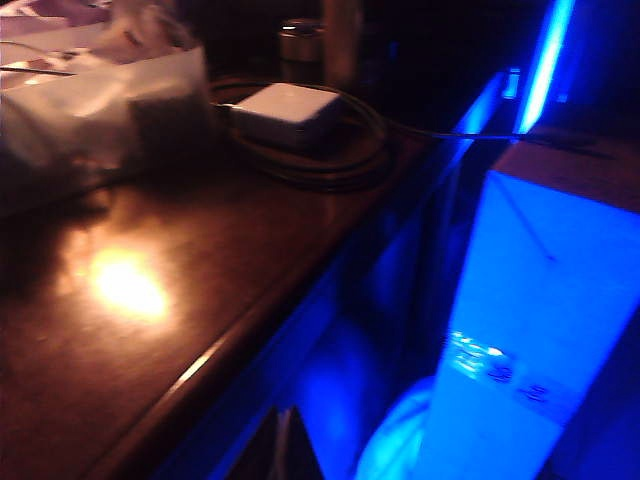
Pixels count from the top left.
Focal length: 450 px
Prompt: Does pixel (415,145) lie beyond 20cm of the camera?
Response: Yes

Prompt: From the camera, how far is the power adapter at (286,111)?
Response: 40.7cm

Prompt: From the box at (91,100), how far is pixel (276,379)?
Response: 23.8cm

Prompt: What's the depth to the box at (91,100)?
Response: 32.9cm

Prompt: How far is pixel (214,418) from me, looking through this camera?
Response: 22.3cm

